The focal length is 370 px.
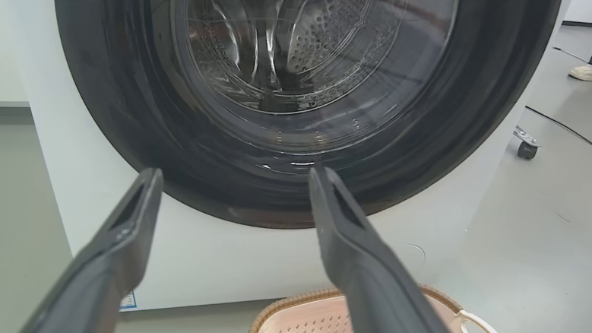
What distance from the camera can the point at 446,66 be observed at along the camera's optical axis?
0.455 m

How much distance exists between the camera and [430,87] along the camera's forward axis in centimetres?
46.7

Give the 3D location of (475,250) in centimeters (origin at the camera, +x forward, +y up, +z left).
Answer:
(88.1, -18.6, -39.5)

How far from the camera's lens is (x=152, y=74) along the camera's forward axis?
34.8cm

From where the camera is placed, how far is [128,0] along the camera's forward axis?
302mm

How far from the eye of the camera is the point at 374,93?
0.481m

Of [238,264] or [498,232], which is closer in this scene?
[238,264]

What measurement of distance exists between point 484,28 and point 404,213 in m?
0.265

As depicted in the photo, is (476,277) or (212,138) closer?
(212,138)

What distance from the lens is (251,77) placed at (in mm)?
431

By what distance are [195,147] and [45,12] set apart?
7.72 inches

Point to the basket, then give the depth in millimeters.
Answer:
[297,331], 504 millimeters

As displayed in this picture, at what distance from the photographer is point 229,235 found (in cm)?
51.1

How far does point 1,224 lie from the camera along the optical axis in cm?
67.1

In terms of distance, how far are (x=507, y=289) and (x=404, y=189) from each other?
1.547 ft

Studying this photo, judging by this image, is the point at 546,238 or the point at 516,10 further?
the point at 546,238

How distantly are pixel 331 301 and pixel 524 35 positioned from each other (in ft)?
1.247

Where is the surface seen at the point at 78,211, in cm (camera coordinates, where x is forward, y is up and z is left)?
(43.5, -5.8, 27.7)
